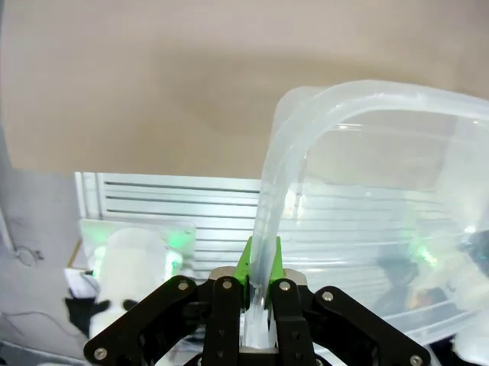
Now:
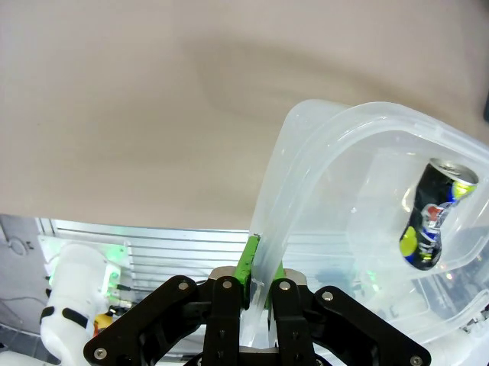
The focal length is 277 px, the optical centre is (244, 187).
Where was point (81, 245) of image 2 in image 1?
[136, 230]
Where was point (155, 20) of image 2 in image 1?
out of view
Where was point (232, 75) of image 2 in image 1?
[367, 21]
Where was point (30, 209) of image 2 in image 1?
[106, 160]
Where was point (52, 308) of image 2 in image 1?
[107, 302]
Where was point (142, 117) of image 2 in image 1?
[284, 46]
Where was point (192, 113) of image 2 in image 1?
[333, 50]
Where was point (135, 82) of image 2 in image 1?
[282, 10]
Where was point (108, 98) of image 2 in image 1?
[249, 21]
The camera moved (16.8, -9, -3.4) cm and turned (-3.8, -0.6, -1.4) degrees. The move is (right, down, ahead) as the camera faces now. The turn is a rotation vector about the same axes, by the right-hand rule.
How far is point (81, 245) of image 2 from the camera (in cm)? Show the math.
Same point in image 1: (136, 230)
Lens distortion: too large to triangulate
Depth by eye ≈ 54.9 cm
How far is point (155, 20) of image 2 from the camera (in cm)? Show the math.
Same point in image 1: out of view, so can't triangulate
Depth by eye ≈ 24.1 cm
